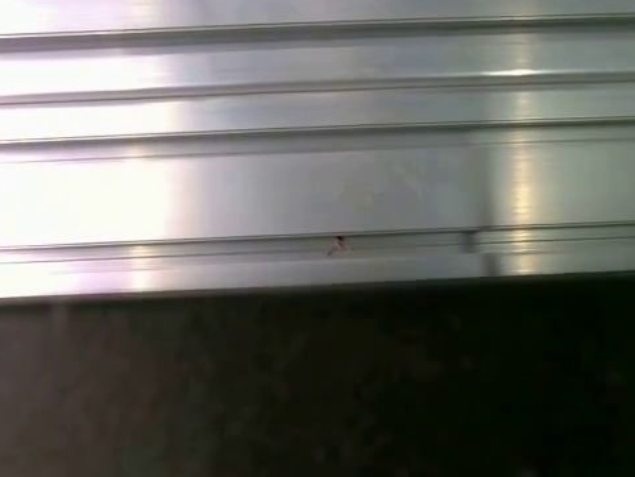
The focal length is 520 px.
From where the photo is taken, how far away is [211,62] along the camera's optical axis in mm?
195

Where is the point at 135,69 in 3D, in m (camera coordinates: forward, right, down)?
(0.196, -0.066, -0.061)

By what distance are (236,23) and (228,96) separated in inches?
1.08

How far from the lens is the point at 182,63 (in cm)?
19.5

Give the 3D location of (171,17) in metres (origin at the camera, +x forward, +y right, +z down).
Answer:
(0.198, -0.053, -0.081)

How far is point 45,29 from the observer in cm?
20.0

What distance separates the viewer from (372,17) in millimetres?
189

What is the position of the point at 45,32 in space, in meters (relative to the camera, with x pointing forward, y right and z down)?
(0.199, -0.099, -0.075)

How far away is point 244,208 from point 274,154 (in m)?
0.02

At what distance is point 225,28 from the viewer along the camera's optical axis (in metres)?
0.20

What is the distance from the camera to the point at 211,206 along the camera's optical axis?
18.9 cm

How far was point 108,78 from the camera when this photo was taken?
0.20 m

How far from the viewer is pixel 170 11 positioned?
198mm

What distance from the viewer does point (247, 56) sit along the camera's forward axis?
0.19m
